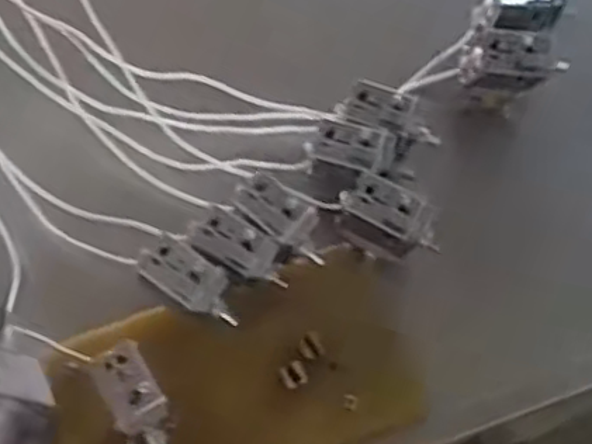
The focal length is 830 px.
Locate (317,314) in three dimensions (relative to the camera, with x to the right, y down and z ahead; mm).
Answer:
(11, 48, 433)

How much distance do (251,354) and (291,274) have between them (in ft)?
0.159

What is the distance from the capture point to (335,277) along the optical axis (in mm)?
441

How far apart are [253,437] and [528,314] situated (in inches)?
5.97

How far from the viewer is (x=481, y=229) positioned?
460mm

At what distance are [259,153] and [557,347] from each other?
7.30 inches

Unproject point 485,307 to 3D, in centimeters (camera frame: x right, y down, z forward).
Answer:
(9.8, 4.4, 43.4)

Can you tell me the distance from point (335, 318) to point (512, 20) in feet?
0.603

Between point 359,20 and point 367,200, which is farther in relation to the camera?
point 359,20

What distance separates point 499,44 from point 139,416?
0.852ft

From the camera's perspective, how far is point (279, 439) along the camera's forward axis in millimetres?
404

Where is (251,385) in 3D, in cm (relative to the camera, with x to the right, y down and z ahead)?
(-2.3, 8.3, 41.5)

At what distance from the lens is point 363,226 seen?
0.414 meters

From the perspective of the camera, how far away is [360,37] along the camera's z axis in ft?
2.793

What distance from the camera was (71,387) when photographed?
0.408 meters

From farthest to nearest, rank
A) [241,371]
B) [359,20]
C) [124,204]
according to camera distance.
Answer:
[359,20] → [124,204] → [241,371]

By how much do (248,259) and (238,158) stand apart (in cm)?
8.9

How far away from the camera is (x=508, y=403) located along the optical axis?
415mm

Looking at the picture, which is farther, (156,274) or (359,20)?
(359,20)

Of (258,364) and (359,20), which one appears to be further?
(359,20)

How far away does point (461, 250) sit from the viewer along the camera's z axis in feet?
1.480

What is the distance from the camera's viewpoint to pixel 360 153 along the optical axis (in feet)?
1.347

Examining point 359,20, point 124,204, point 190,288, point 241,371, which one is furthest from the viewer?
point 359,20
